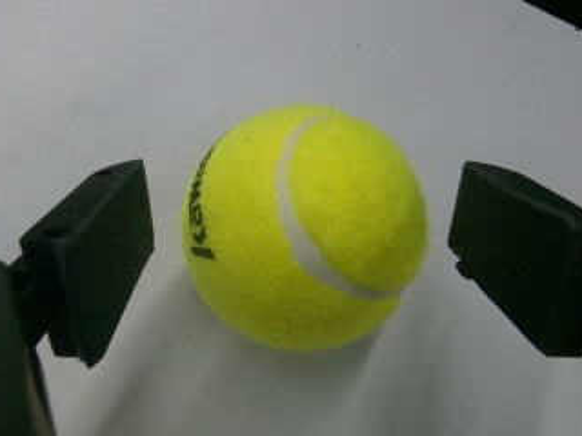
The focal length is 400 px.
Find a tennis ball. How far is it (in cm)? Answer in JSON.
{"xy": [304, 213], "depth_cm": 8.2}
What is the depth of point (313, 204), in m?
0.082
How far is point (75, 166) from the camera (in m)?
0.148
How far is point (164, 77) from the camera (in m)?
0.175
